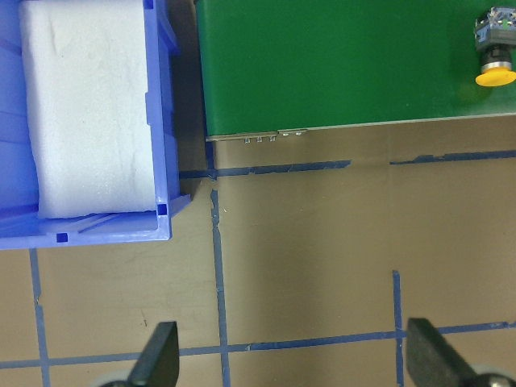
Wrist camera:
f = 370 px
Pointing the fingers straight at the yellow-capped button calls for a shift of 24.5 cm to the right and 16.0 cm up.
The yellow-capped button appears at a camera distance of 40.4 cm.
